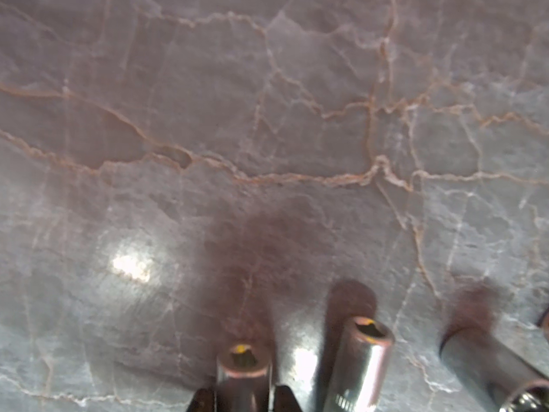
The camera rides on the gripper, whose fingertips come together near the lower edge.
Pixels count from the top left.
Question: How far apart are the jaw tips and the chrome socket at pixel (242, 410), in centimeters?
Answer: 0.9 centimeters

